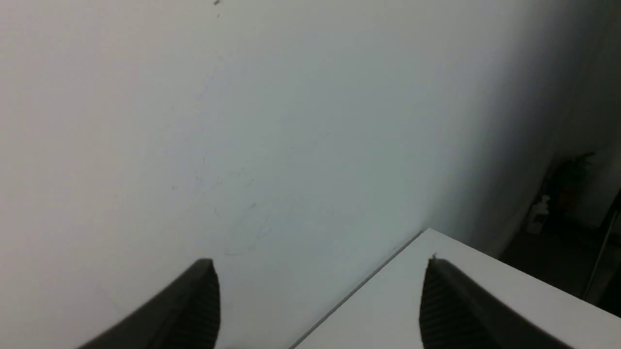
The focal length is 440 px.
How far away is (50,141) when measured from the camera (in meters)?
0.225

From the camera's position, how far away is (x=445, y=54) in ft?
1.923

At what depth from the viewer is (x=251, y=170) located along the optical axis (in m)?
0.365

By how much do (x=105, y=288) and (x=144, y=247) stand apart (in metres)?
0.035

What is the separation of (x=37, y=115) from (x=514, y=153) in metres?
1.295

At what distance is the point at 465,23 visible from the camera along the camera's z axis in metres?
0.594

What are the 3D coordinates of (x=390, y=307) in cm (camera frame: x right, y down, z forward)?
(11.5, 18.7, 64.2)

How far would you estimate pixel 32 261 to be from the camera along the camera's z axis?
244 mm

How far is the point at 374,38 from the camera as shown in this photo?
42.6 centimetres

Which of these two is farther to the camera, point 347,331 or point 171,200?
point 347,331

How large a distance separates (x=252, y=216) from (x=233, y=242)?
1.12 inches

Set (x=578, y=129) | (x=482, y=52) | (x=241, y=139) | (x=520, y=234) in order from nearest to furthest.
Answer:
(x=241, y=139)
(x=482, y=52)
(x=578, y=129)
(x=520, y=234)

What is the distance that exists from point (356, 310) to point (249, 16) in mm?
460

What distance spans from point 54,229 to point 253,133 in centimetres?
15.4

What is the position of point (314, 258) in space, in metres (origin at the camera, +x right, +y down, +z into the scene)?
(0.003, 0.095, 0.528)

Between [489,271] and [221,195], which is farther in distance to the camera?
[489,271]

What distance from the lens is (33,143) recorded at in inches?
8.59

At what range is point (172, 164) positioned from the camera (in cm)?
29.4

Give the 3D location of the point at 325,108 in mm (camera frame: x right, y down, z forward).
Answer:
(12, -67, 412)

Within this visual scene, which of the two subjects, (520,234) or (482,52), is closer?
(482,52)

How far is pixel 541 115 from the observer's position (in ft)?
4.603

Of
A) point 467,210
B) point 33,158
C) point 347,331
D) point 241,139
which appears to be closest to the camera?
point 33,158

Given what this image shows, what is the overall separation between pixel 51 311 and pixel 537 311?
0.661 meters
